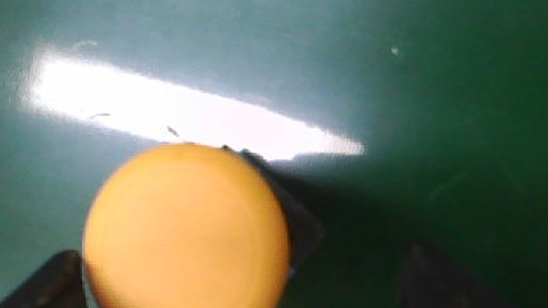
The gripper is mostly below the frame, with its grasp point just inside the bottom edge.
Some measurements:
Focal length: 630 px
how much the gripper must go left-right, up-down and front-back for touching the yellow button seen at 186,240 in centimetres? Answer in JSON. Positive means right and down and forward.

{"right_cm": -1.2, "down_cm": -1.5, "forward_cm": -0.5}

